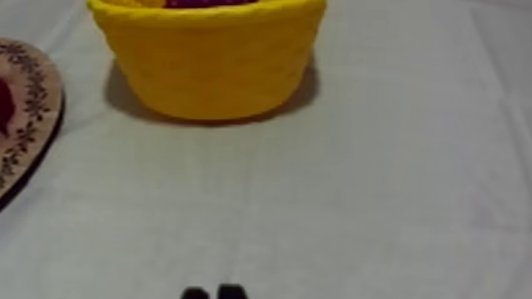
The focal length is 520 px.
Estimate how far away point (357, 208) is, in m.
0.342
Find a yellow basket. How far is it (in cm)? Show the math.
Pixel: (209, 53)
Opposite edges: (99, 28), (318, 28)
Span in the image = 318 - 99 = 219 px
Physical span ≈ 15.7 cm
Distance = focal length · physical span / span in the image = 520 · 15.7 / 219 = 37.3 cm
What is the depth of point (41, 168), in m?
0.372
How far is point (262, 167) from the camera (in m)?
0.370
